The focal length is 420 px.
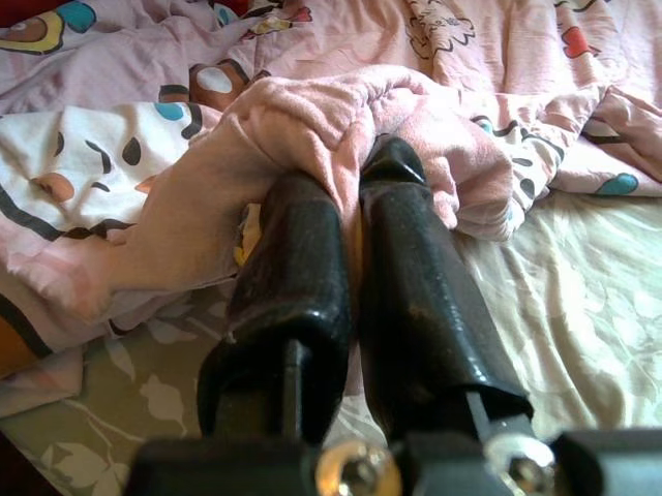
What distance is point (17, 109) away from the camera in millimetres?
336

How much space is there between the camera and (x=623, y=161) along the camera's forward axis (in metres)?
0.479

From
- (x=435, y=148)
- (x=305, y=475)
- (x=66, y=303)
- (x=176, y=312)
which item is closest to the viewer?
(x=305, y=475)

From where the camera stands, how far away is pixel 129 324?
0.310 meters

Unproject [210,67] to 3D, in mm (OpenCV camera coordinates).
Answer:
(-139, -210, 489)

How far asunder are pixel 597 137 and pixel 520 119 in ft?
0.439

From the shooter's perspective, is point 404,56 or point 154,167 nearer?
point 154,167

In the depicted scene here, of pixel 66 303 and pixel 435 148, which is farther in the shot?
pixel 66 303

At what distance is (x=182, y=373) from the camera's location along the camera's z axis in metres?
0.322

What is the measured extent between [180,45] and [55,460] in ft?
1.447

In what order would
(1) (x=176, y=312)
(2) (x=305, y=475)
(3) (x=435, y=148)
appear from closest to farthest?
(2) (x=305, y=475), (3) (x=435, y=148), (1) (x=176, y=312)

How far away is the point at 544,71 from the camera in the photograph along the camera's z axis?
0.552 m

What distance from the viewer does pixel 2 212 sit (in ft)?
0.914

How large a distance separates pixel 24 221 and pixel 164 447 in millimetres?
303

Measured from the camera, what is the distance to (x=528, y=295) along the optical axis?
15.56 inches

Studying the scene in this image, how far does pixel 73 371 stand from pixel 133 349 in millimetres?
42

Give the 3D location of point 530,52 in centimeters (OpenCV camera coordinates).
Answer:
(28.6, -27.1, 57.6)

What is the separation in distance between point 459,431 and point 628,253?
481 millimetres

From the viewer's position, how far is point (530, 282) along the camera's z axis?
0.402 meters

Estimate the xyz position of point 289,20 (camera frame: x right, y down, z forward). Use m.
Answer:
(-0.051, -0.301, 0.552)

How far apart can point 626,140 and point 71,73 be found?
1.962 ft

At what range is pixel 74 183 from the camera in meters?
0.295

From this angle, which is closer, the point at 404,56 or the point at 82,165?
the point at 82,165
